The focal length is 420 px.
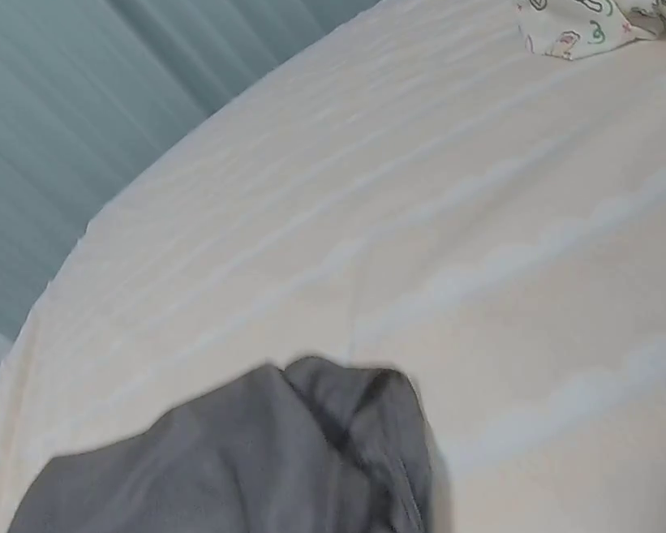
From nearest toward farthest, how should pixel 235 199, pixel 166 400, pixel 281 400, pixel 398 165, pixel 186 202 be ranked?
pixel 281 400
pixel 166 400
pixel 398 165
pixel 235 199
pixel 186 202

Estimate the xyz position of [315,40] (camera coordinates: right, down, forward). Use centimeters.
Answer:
(-5.1, -77.1, 140.7)

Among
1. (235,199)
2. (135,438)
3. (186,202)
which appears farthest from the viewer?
(186,202)

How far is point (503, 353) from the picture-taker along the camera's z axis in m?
0.158

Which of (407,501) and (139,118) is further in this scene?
(139,118)

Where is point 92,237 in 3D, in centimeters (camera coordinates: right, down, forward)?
(-63.1, -10.3, 104.0)

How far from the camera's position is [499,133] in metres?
0.279

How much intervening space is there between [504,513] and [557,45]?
1.183ft

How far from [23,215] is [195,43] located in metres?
1.040

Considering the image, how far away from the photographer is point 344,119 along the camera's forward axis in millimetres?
469

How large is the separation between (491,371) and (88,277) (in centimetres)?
77.0

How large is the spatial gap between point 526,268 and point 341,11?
1456mm

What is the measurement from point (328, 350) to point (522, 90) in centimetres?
24.9

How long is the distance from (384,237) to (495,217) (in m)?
0.068

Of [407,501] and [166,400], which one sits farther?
[166,400]

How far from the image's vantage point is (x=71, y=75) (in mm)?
1357

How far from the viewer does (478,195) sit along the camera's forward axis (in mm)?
241

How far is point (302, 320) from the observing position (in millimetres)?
244

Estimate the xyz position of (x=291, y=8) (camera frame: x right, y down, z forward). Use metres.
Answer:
(-0.122, -0.859, 1.343)

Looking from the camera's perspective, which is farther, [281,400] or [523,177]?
[523,177]

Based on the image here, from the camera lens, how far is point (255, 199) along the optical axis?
44.1cm

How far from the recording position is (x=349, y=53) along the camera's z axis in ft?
2.445

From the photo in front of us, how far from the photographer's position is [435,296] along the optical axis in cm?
20.0
